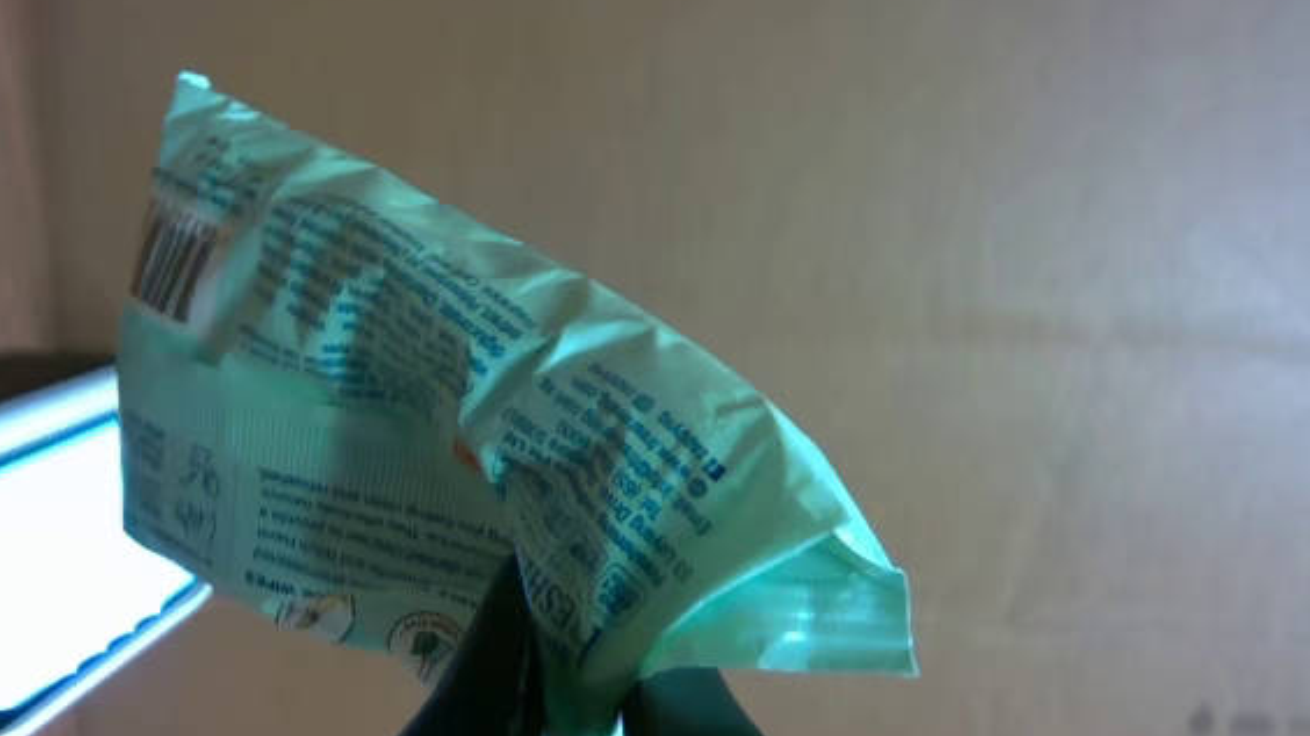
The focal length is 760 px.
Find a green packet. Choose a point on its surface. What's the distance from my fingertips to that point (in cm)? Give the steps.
Where the fingertips would meet: at (579, 598), depth ≈ 9.5 cm
Green packet: at (414, 409), depth ≈ 9.4 cm
Ahead = object depth - fingertip depth = 9.4 - 9.5 = -0.1 cm
Right of the fingertips ≈ -2.1 cm
Down from the fingertips ≈ -2.4 cm
Straight-line distance = √(ahead² + right² + down²) = √((-0.1)² + (-2.1)² + (-2.4)²) = 3.2 cm
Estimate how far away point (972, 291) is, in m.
0.312
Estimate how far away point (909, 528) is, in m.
0.331
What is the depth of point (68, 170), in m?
0.289
